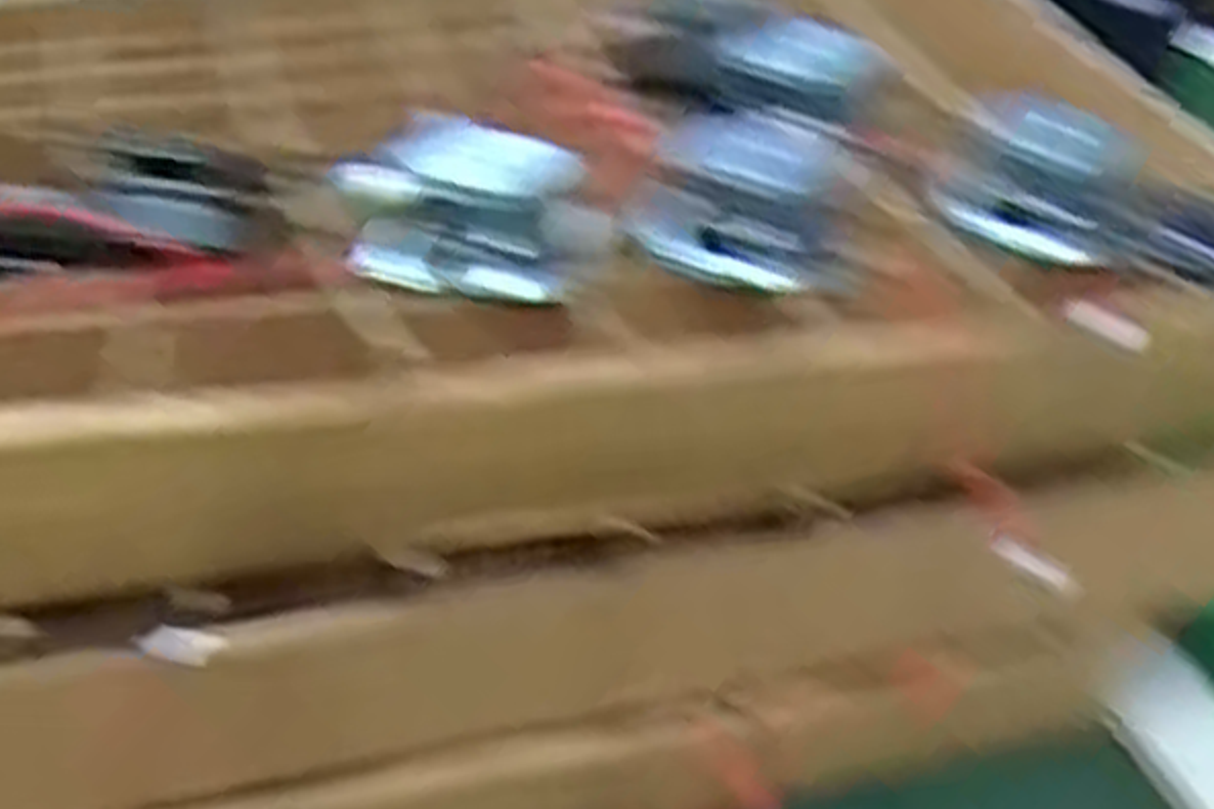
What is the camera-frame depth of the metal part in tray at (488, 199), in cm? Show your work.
Edges: (334, 188), (613, 220)
True span across the view ≈ 7.4 cm
Span in the image = √((613 - 334)² + (220 - 188)²) = 281 px
Focal length ≈ 1560 px
Distance = focal length × true span / span in the image = 1560 × 7.4 / 281 = 41.1 cm
